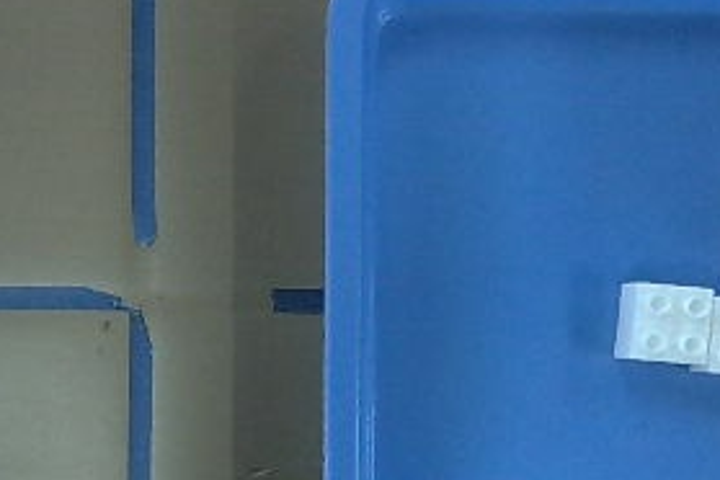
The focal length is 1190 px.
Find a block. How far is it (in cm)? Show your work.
Location: (664, 323)
Edge pixels: (620, 319), (710, 328)
Size in the image = sqrt((710 - 620)^2 + (328 - 319)^2) = 90 px
Real size: about 3.7 cm
Distance = focal length * real size / size in the image = 1190 * 3.7 / 90 = 48.9 cm
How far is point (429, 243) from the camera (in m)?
0.511
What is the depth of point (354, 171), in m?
0.477
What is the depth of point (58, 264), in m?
0.511
